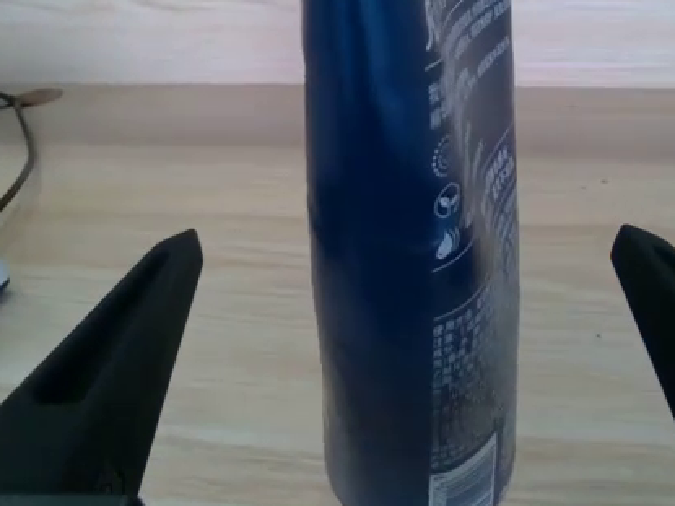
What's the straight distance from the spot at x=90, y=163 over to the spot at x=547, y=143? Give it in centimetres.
33.7 cm
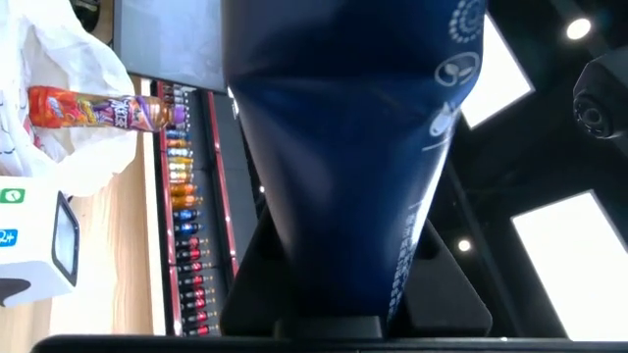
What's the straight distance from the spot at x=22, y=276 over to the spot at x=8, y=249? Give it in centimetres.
3.8 cm
